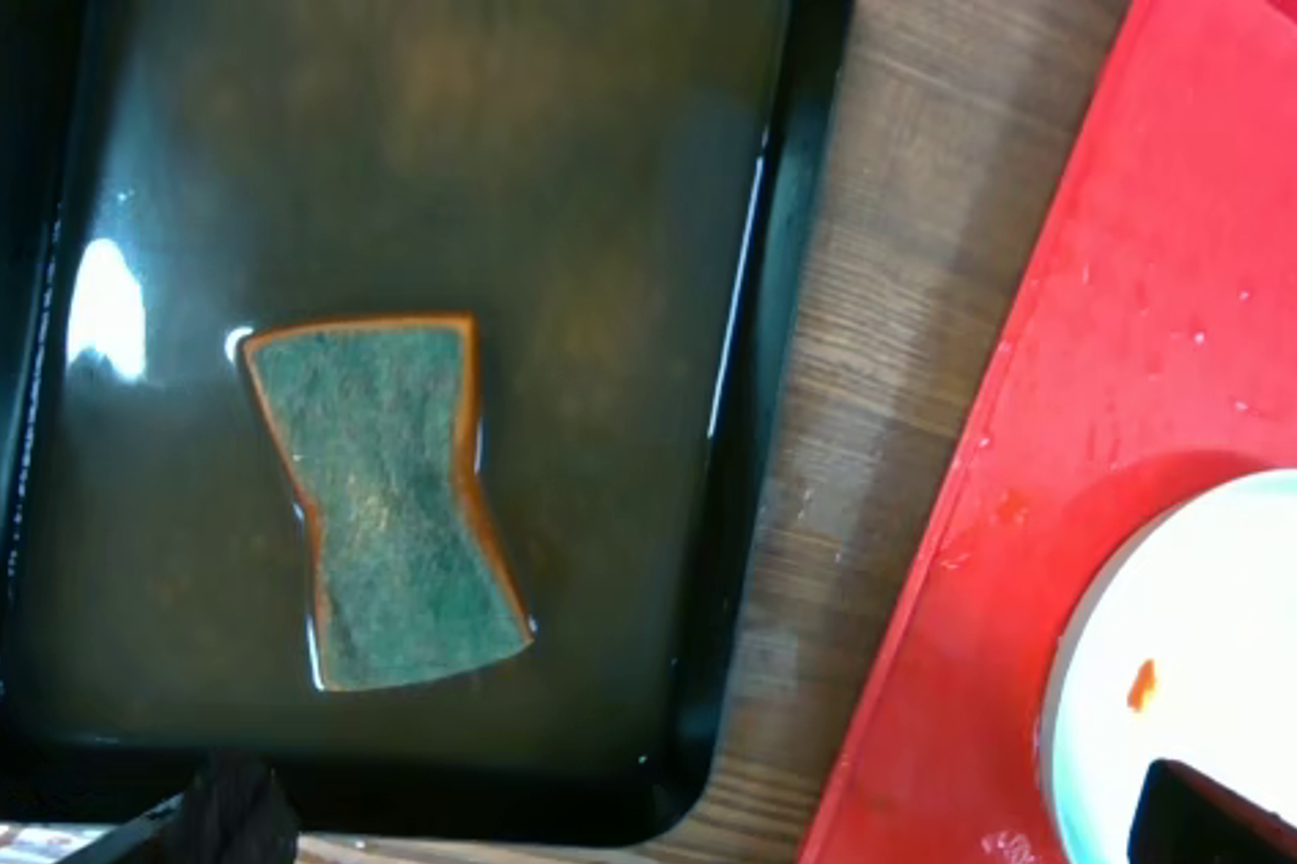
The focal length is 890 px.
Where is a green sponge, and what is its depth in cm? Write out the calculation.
Pixel: (366, 385)
Edge pixels: (355, 322), (423, 680)
Size in pixels = √((423 - 355)² + (680 - 322)²) = 364 px
Real size ≈ 9.1 cm
Depth = focal length × real size / size in pixels = 890 × 9.1 / 364 = 22.2 cm
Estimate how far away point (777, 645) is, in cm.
28.6
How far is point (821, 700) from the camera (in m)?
0.293
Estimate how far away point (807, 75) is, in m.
0.251
